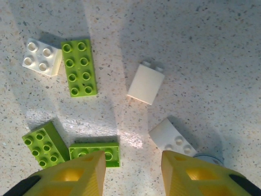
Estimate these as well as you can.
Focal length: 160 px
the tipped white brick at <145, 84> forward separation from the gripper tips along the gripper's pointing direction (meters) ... 0.101
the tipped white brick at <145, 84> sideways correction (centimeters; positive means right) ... +1.5
